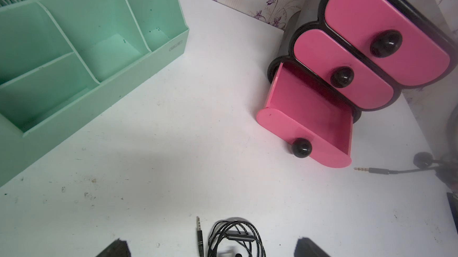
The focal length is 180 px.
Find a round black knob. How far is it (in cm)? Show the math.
Position in the image: (385, 45)
Endpoints: (379, 33), (392, 53)
Span in pixels = sqrt((392 - 379)**2 + (53 - 33)**2) = 24 px
Real span ~ 2.9 cm
Depth = focal length * real span / span in pixels = 180 * 2.9 / 24 = 21.8 cm
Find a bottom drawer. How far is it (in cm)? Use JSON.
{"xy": [303, 112], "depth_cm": 34.6}
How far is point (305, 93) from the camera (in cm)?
36.5
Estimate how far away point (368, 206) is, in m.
0.33
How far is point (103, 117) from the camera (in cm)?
22.3
